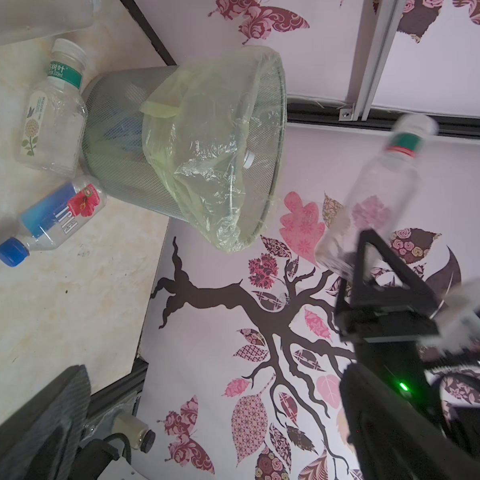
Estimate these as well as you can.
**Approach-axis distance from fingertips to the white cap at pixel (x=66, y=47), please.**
35.4 cm from the fingertips.

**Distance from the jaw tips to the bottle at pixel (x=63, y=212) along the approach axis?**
28.8 cm or so.

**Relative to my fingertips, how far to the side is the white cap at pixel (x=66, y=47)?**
Around 18.8 cm left.

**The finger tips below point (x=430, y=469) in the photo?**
No.

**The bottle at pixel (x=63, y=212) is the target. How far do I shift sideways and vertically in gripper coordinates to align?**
The sideways and vertical offset from the gripper's axis to the bottle at pixel (x=63, y=212) is 20.7 cm left and 6.2 cm down.

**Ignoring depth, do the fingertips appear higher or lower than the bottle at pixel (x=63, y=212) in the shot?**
The fingertips are lower in the shot.

